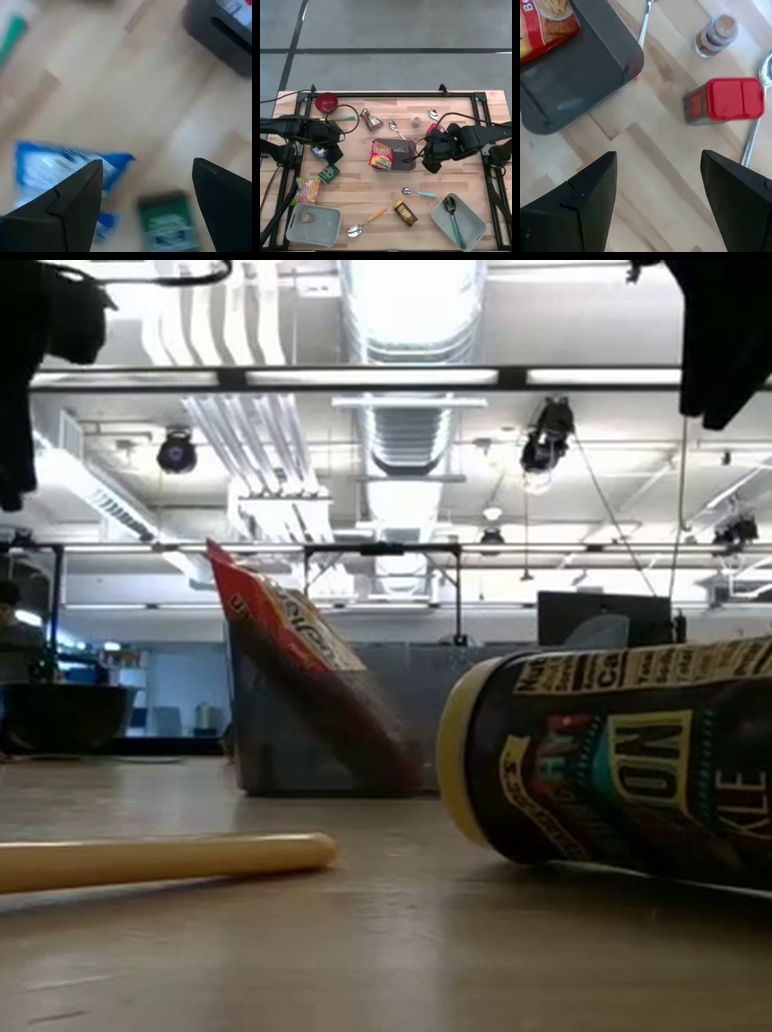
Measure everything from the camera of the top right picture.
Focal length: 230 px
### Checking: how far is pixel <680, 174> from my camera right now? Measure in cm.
31.7

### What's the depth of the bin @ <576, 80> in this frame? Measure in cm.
29.9

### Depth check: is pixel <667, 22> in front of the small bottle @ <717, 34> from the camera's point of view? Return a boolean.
False

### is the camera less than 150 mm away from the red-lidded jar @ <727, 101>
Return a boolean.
False

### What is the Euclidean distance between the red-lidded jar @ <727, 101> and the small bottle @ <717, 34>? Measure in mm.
96

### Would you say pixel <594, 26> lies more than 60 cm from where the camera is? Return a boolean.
False

